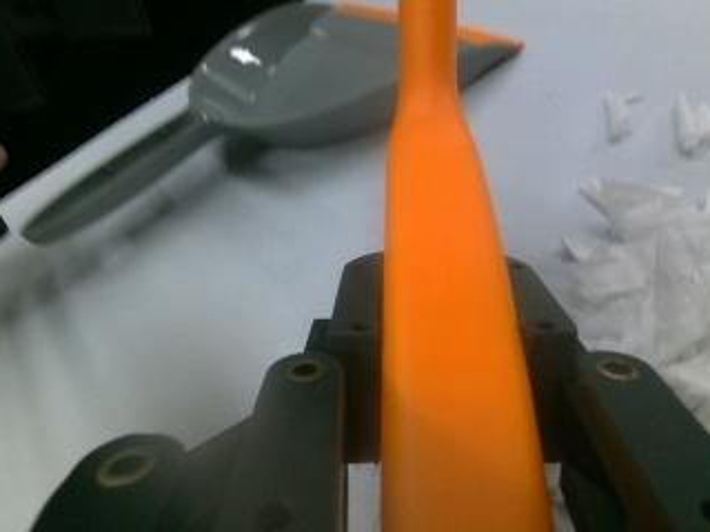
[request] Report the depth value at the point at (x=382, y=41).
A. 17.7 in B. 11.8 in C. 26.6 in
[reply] B.
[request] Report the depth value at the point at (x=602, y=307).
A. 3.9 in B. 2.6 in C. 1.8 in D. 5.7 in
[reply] D.
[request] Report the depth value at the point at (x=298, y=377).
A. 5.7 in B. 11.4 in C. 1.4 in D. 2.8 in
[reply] D.
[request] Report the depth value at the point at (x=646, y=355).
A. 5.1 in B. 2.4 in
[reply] A.
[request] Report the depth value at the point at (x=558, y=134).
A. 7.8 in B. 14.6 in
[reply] A.
